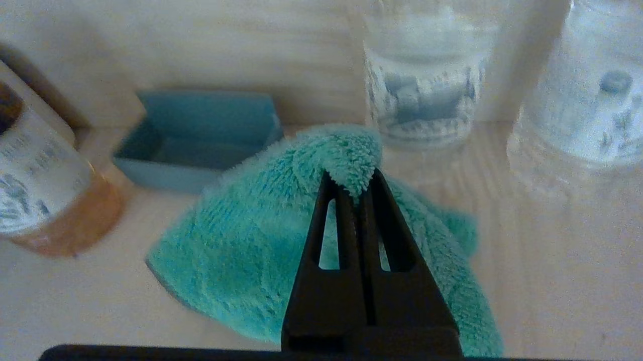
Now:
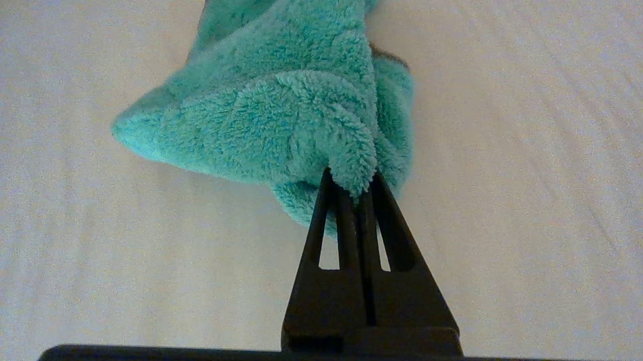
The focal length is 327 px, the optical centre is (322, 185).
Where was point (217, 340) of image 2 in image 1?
out of view
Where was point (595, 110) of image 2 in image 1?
out of view
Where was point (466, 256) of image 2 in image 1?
out of view
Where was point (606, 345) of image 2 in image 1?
out of view
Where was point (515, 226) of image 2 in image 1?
out of view
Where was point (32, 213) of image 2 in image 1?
out of view
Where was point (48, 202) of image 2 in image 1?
out of view
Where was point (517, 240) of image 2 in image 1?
out of view
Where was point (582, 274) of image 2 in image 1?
out of view
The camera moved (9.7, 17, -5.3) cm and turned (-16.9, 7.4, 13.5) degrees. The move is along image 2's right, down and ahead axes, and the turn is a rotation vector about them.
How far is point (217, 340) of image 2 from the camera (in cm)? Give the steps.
Match in image 1: out of view, so can't triangulate
Depth by eye ≈ 14.6 cm
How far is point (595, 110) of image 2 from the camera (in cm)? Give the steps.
Match in image 1: out of view, so can't triangulate
Depth by eye ≈ 16.1 cm
